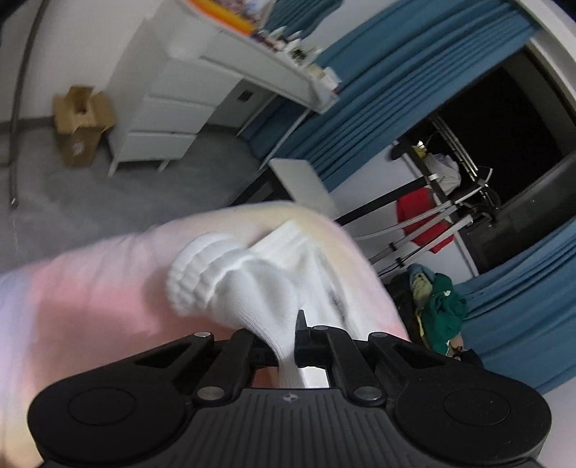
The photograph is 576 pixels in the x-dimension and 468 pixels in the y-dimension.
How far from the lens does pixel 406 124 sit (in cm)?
157.6

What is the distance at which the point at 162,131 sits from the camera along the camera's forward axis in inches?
40.40

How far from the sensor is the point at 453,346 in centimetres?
151.6

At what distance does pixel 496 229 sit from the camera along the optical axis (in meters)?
1.583

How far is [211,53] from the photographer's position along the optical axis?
77.1 centimetres

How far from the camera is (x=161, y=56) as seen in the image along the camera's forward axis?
2.253 ft

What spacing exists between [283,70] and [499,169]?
5.602ft

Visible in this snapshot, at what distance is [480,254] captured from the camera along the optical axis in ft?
5.410

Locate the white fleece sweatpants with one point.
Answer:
(259, 284)

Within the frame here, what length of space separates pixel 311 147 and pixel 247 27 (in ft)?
3.845

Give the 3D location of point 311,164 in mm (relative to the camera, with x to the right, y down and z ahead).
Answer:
(155, -663, 1952)

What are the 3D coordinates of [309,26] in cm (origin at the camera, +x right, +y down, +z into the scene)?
(11.2, -144.0, 126.0)

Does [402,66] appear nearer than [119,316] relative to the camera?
No

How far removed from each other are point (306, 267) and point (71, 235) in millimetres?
1000

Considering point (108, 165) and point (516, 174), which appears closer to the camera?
point (108, 165)

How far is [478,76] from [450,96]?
303 mm

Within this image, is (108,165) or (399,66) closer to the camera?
(108,165)

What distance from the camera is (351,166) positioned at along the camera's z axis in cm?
184.1
